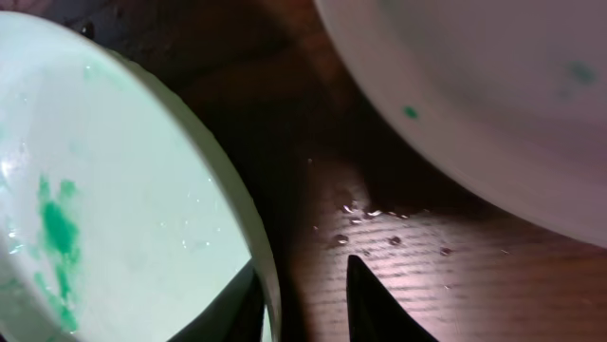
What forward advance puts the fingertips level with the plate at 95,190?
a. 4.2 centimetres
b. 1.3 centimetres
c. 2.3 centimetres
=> a
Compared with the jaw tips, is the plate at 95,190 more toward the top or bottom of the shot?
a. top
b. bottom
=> a
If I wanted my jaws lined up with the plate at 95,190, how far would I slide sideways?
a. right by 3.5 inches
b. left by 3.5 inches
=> b
